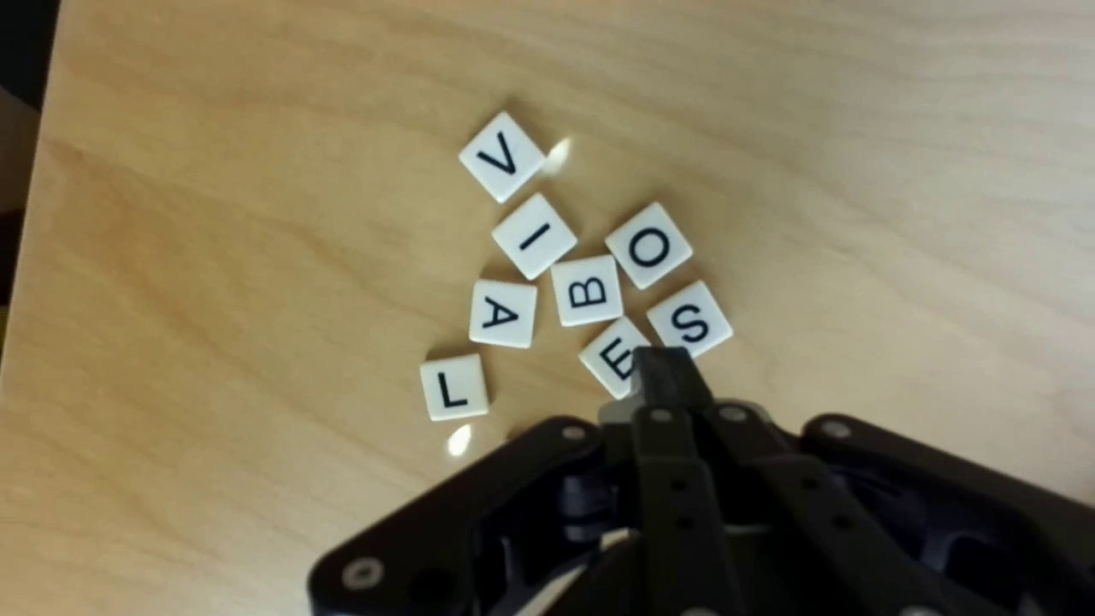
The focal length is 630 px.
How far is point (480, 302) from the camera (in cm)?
18.5
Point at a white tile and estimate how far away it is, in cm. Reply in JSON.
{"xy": [648, 245], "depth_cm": 17.9}
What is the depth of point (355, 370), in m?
0.197
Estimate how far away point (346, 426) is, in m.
0.200
